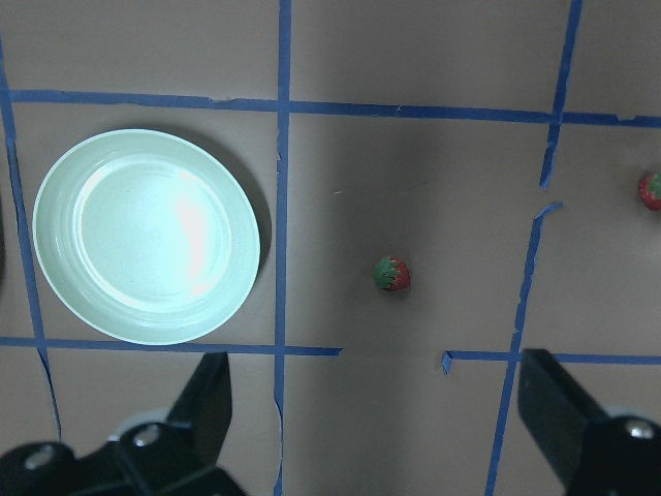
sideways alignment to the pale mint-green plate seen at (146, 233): 19 cm to the left.
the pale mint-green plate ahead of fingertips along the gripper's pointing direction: 28 cm.
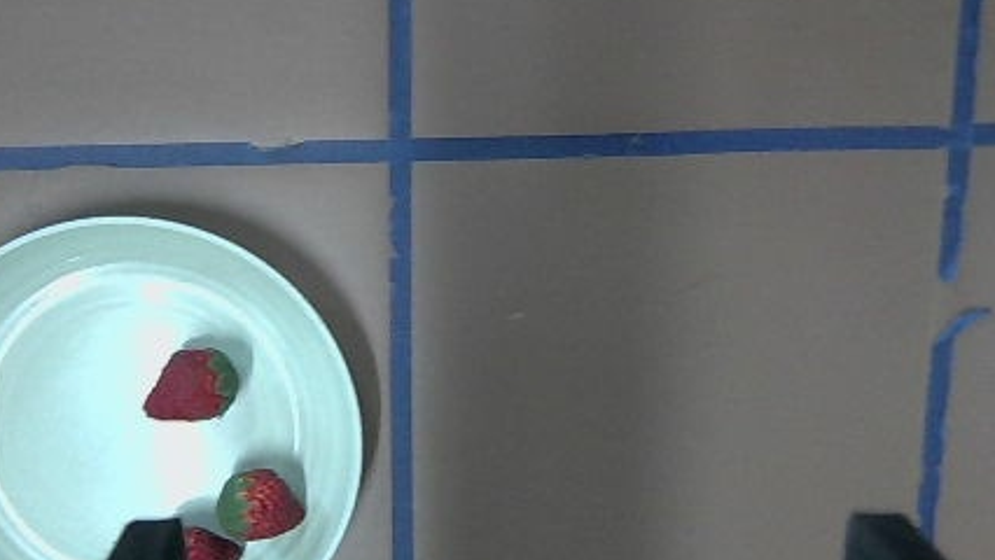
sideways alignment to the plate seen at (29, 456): 19 cm to the left.
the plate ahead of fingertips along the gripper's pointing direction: 30 cm.
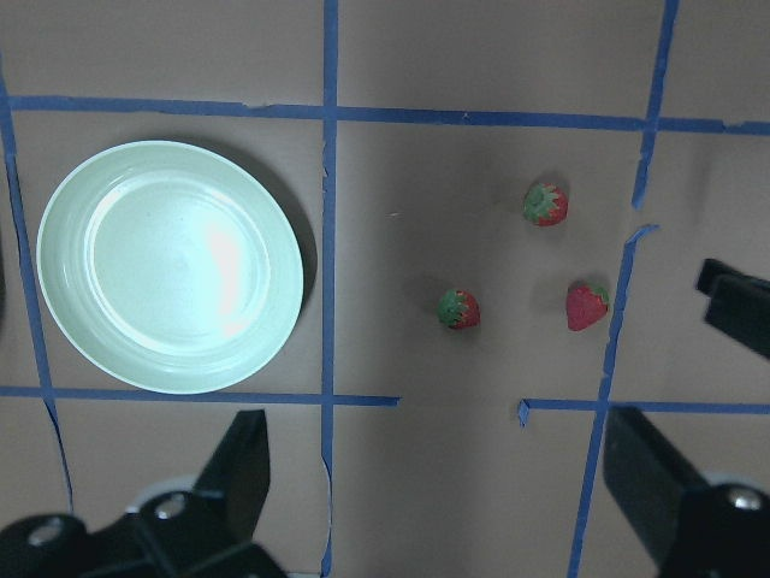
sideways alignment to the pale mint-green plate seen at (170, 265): 19 cm to the left.
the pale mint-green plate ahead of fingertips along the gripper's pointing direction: 28 cm.
